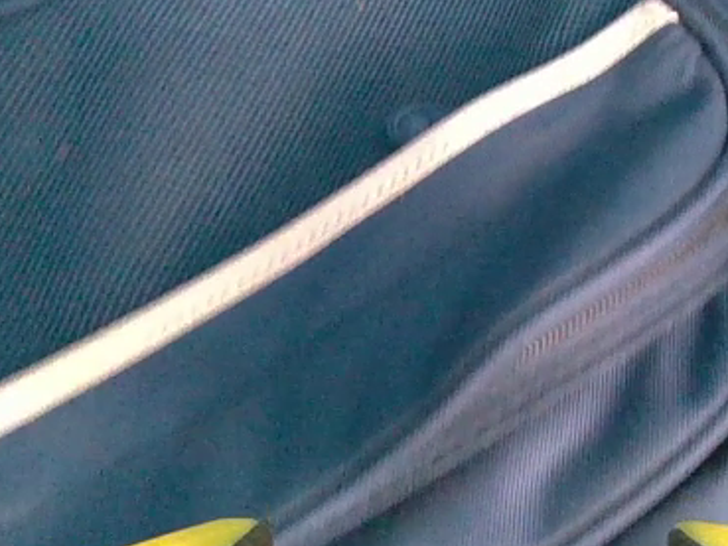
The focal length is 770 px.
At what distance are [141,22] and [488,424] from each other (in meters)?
0.14

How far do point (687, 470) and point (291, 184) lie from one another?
0.390ft

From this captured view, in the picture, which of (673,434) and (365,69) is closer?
(673,434)

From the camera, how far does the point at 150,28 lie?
0.21m

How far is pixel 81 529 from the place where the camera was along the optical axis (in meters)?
0.18

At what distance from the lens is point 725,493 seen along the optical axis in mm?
155

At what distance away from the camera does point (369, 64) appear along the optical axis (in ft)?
0.70

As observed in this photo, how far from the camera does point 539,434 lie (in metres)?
0.16

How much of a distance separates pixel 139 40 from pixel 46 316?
2.97 inches

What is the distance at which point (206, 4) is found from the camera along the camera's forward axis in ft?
0.70

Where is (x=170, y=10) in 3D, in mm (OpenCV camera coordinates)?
(-51, -70, 213)

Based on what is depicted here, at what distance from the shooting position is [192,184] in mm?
204

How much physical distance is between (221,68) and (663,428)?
0.14m

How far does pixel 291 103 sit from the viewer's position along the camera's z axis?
21.1cm

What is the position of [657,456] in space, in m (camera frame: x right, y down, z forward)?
(0.061, 0.038, 0.153)

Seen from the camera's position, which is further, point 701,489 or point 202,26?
point 202,26

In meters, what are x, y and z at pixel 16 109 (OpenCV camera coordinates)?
(-0.084, -0.040, 0.197)

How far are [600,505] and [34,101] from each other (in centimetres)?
16.4

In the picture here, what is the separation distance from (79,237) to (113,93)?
39 millimetres

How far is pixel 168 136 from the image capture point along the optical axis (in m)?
0.21
